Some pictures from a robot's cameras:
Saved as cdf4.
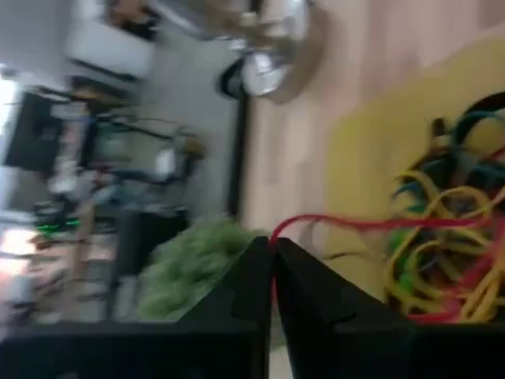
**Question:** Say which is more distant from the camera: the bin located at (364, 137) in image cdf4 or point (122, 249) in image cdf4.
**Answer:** Point (122, 249) in image cdf4

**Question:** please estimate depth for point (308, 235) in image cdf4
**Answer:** 35.0 cm

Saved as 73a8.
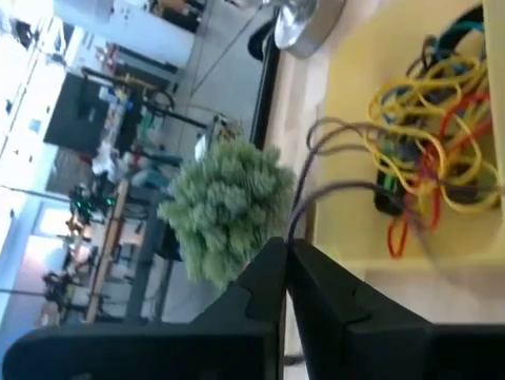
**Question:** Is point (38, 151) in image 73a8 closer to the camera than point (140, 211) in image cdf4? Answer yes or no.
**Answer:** No

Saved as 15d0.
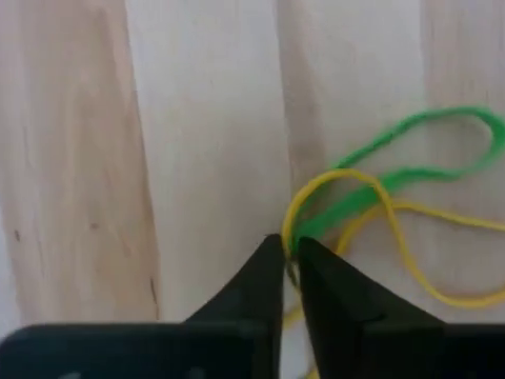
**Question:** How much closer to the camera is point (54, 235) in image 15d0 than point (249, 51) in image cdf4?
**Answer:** 32.6 cm

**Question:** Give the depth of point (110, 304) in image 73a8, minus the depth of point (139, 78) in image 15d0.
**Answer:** 290.5 cm

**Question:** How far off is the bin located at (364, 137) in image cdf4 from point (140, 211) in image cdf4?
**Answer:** 254.5 cm

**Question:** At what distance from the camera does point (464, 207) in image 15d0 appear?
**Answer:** 10.3 cm

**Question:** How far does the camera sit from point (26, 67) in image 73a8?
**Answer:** 383.3 cm

